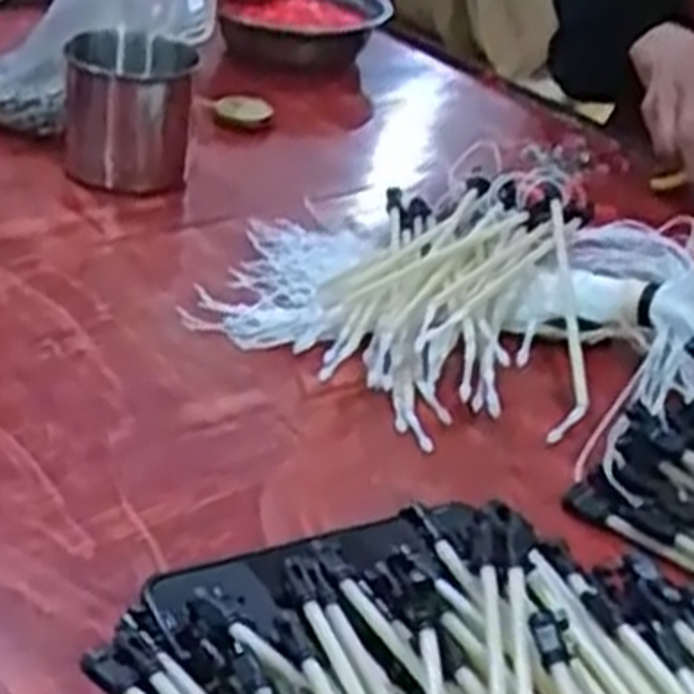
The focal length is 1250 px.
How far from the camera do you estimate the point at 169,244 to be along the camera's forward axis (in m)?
0.834

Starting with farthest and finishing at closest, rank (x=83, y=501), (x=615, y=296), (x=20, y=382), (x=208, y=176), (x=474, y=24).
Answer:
(x=474, y=24), (x=208, y=176), (x=615, y=296), (x=20, y=382), (x=83, y=501)

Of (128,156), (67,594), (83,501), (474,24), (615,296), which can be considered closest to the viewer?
(67,594)

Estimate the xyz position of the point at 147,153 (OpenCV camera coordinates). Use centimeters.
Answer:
(-14.2, -13.6, 89.5)

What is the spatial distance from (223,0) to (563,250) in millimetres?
473

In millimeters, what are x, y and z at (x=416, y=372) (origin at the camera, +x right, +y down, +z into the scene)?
(37, 14, 676)

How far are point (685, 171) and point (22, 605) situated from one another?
64.3 cm

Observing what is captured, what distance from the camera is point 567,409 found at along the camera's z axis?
695mm

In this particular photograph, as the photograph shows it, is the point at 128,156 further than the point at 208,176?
No

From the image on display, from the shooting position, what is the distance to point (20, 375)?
0.648 metres

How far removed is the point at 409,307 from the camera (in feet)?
2.323

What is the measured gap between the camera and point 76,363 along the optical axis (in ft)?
2.171

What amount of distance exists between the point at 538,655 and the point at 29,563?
0.220 meters

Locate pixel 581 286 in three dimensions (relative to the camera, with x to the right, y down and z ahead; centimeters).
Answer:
(14.2, -3.6, 77.3)

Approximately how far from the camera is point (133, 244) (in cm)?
82.7

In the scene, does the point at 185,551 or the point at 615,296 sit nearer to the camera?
the point at 185,551

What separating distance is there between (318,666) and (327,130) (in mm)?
736

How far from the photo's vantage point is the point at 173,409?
64.6 centimetres

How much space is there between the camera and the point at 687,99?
3.130 ft

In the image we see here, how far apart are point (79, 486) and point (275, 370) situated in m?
0.149

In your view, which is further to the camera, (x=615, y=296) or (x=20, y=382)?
(x=615, y=296)

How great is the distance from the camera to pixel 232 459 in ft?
1.990

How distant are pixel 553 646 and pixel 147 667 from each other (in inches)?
5.78
